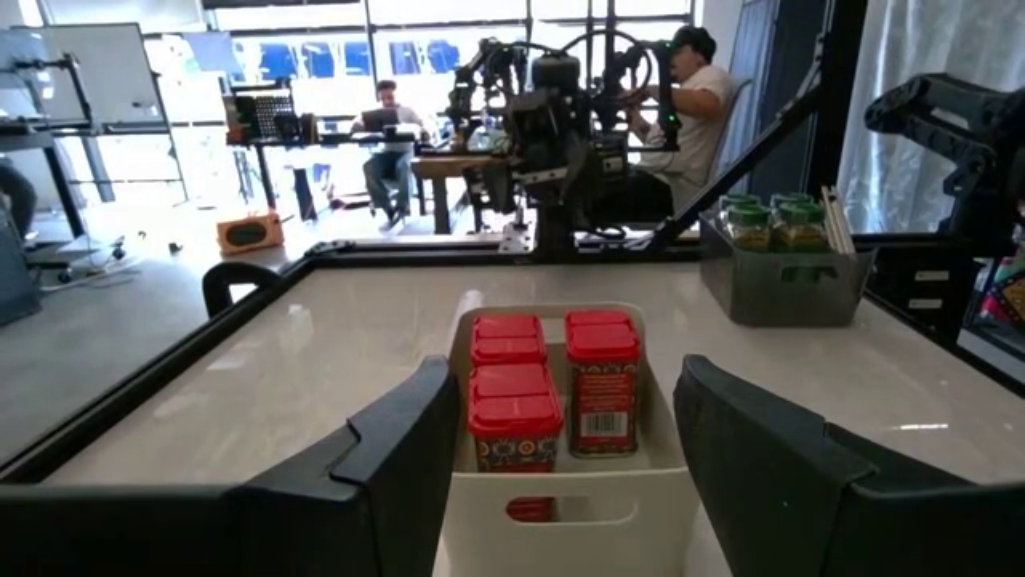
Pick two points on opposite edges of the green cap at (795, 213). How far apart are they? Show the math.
Actual size ≈ 4.6 cm
Endpoints: (779, 213), (824, 213)
Size in the image = 824 − 779 = 45 px
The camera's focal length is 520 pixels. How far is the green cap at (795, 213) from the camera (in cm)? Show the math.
Depth = focal length × actual size ÷ size in the image = 520 × 4.6 ÷ 45 = 53.2 cm
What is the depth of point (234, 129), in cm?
281.0
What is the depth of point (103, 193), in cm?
349.1
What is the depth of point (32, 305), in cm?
264.6
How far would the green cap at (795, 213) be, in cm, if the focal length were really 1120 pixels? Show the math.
Depth = focal length × actual size ÷ size in the image = 1120 × 4.6 ÷ 45 = 114.5 cm
